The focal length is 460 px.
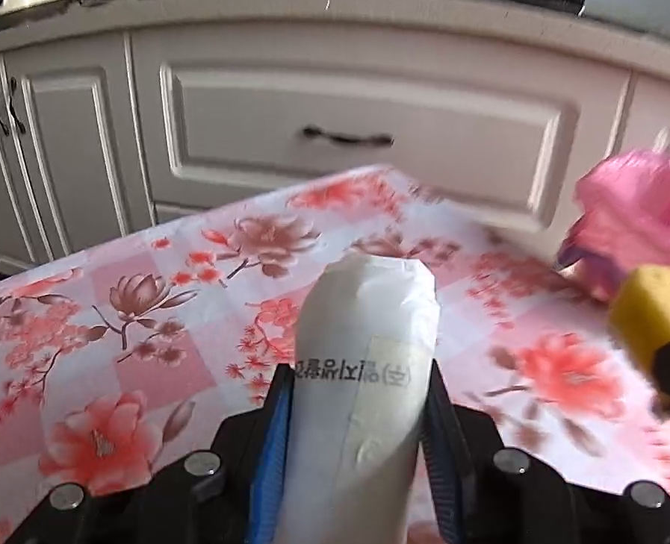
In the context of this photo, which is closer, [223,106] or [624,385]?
[624,385]

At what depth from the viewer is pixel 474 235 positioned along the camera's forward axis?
0.407m

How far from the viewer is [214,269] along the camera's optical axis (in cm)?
35.7

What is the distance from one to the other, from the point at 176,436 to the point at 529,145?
0.548 metres

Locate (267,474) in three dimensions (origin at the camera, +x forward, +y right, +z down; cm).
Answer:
(8.4, -1.4, 4.0)

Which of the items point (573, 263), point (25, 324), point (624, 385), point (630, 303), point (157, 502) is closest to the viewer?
point (157, 502)

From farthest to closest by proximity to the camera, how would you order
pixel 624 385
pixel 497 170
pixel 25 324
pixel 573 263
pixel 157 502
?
pixel 497 170, pixel 573 263, pixel 25 324, pixel 624 385, pixel 157 502

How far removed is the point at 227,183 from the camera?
2.420 feet

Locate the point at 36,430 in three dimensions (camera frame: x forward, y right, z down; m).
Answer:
(0.225, -0.182, 0.096)

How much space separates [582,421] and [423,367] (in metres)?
0.195

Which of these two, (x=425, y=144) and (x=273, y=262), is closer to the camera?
(x=273, y=262)

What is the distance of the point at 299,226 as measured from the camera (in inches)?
16.28

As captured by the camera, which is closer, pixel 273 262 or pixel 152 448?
pixel 152 448

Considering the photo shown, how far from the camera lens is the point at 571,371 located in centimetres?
27.4

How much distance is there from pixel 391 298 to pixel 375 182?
0.387 m

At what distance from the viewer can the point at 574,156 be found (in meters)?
0.552

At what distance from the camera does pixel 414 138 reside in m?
0.610

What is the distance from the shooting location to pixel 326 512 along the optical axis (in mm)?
94

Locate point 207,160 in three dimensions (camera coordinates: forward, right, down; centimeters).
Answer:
(72.9, -21.3, -18.4)

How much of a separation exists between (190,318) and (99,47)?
24.02 inches

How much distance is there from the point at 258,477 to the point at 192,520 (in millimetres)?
17

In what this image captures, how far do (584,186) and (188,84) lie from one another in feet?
1.904

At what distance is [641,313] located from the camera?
0.140m
